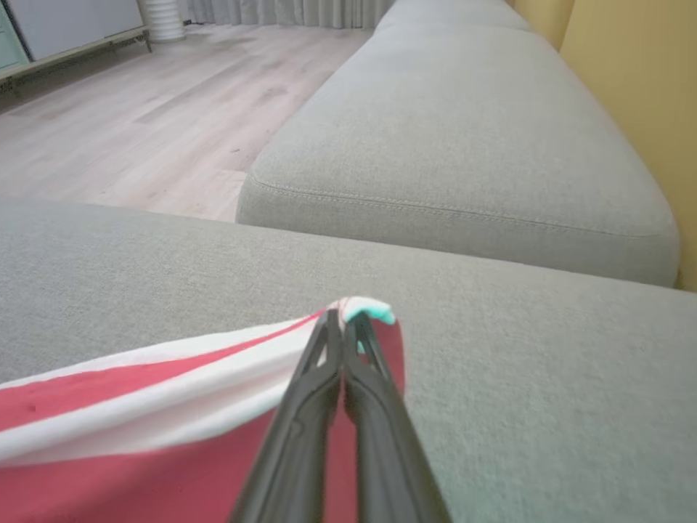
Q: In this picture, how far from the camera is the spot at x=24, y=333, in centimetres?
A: 21.2 cm
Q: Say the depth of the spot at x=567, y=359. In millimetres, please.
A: 209 mm
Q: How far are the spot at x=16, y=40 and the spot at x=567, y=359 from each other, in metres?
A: 2.528 m
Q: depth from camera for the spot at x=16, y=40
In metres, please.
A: 1.674 m
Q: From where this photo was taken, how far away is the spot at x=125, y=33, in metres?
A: 2.293 m
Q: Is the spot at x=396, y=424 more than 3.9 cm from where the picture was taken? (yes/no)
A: yes
